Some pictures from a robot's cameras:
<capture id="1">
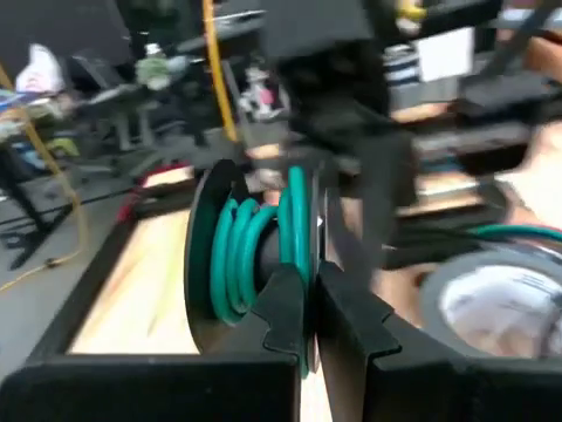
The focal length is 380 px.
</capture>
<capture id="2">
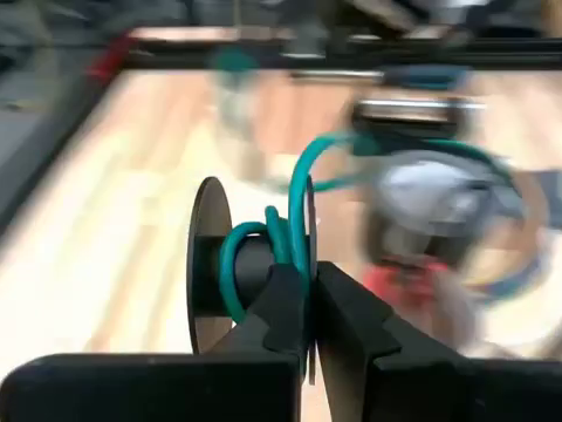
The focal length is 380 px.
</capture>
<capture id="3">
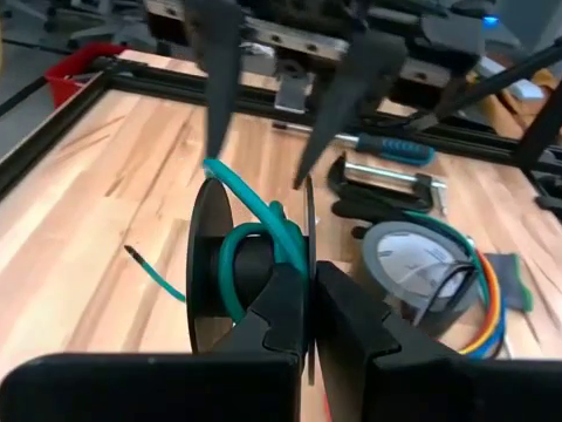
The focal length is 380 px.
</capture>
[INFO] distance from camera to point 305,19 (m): 0.20
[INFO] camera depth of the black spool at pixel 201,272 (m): 0.12
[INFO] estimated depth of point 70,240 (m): 0.37
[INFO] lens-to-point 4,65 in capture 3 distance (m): 2.26
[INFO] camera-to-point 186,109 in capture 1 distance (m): 2.13
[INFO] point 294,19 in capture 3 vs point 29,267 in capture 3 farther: point 29,267 in capture 3
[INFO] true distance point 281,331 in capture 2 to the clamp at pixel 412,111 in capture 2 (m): 0.51
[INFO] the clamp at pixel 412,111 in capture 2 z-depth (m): 0.52
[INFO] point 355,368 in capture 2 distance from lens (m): 0.06
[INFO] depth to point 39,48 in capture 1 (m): 2.93
